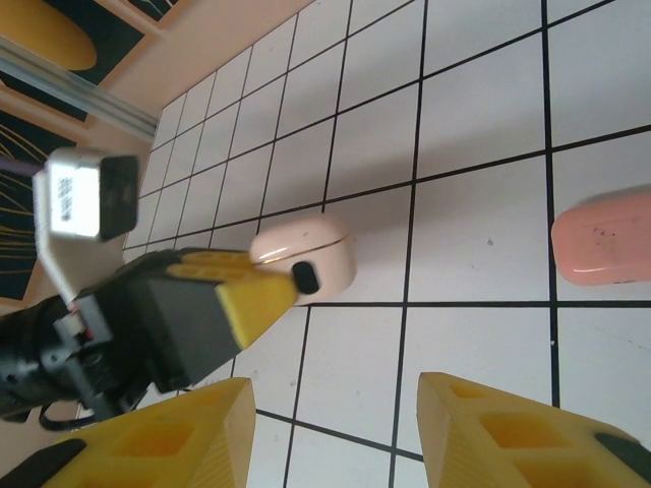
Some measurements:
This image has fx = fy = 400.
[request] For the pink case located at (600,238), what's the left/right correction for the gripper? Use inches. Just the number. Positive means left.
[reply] -5.5
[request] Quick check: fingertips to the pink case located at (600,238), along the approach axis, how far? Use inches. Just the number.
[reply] 4.7
